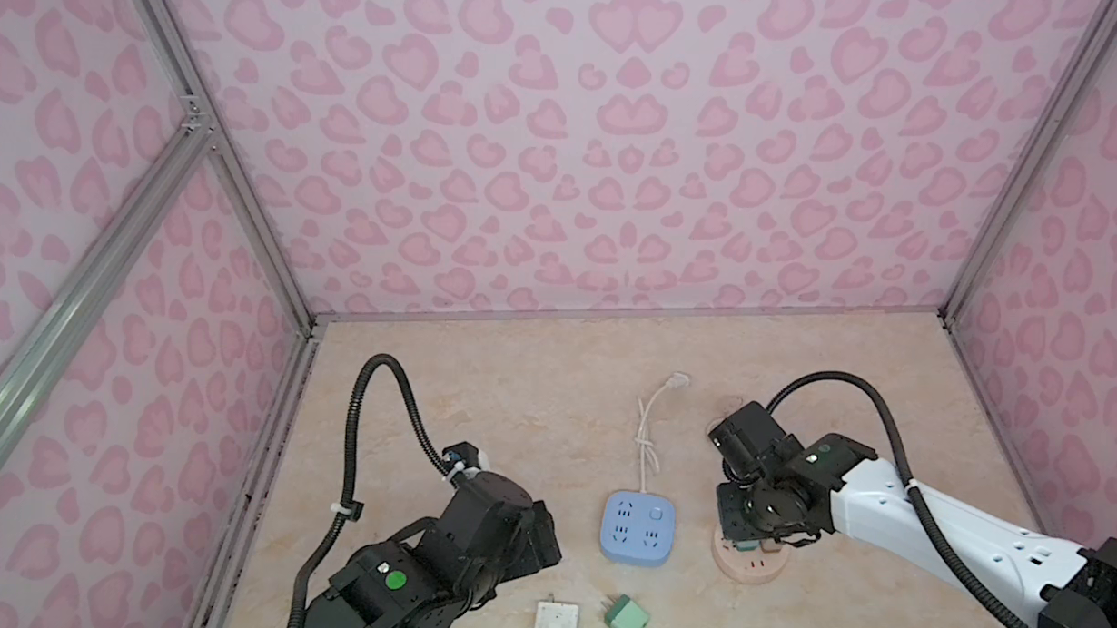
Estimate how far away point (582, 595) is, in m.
0.901
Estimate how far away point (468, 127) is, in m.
0.992
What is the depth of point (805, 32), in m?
0.895
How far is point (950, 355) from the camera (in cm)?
120.0
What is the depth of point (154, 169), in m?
0.854
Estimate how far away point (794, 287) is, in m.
1.230
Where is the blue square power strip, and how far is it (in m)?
(640, 527), 0.935 m
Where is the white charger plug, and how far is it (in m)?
(554, 622), 0.853 m
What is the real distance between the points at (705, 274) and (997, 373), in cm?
52.2
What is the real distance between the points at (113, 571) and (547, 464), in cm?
55.8
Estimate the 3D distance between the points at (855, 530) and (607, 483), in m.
0.484
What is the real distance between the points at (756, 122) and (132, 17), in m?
0.817
